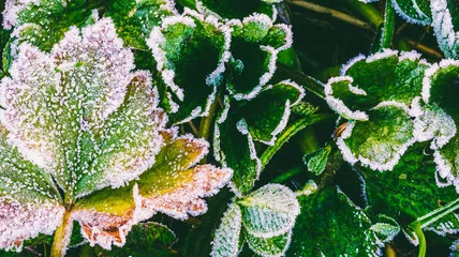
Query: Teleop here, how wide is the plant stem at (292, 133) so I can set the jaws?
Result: 0.2 cm
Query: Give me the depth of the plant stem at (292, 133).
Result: 20.1 cm
